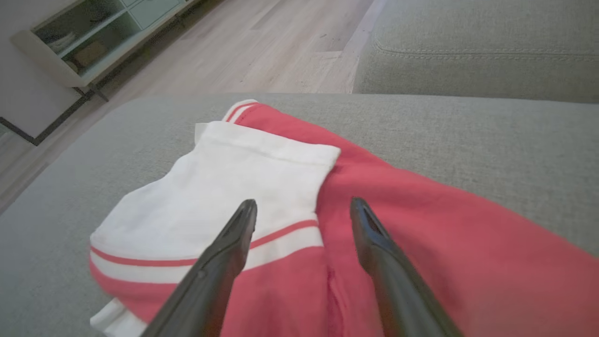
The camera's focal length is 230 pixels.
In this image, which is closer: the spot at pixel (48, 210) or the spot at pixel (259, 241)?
The spot at pixel (259, 241).
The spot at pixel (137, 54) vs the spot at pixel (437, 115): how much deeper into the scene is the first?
The spot at pixel (137, 54) is 1.695 m farther back.
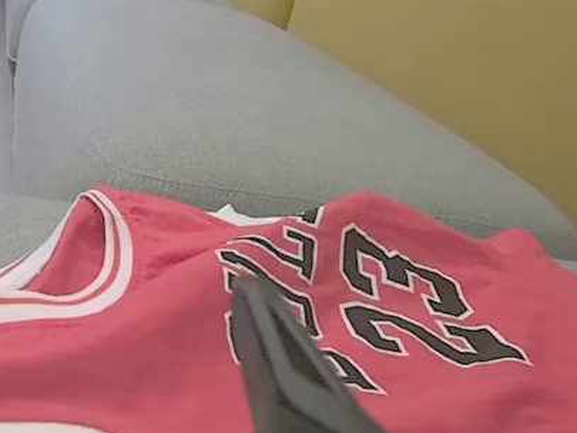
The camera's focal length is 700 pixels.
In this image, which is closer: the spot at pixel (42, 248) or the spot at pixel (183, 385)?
The spot at pixel (183, 385).
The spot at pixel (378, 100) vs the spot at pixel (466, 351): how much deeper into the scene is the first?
The spot at pixel (378, 100) is 0.673 m farther back.
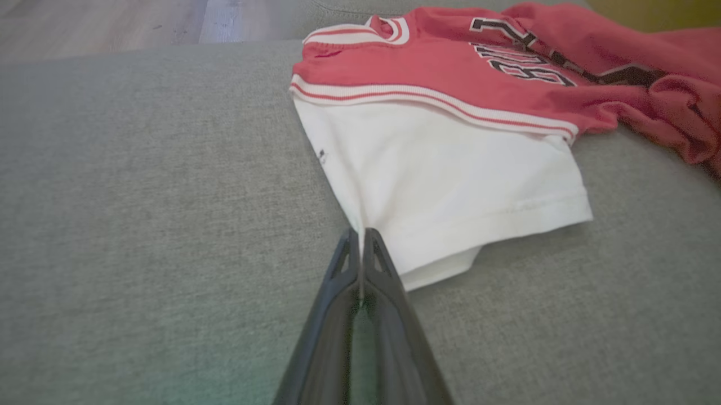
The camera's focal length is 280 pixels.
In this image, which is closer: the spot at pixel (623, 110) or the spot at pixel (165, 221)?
The spot at pixel (165, 221).
